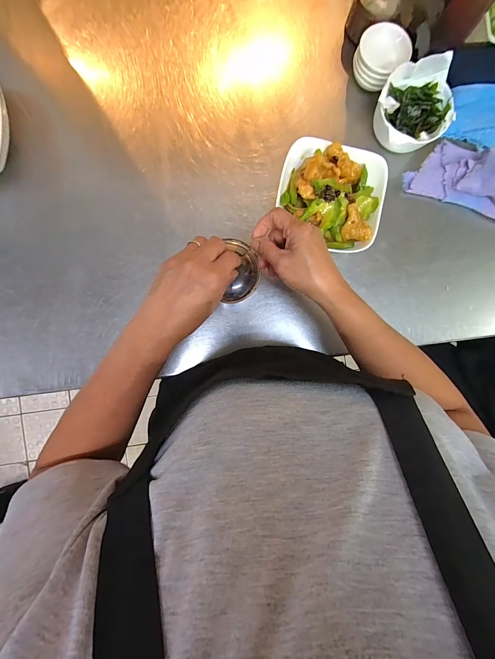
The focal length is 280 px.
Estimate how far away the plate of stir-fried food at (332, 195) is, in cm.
41.2
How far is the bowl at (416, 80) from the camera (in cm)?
41.5
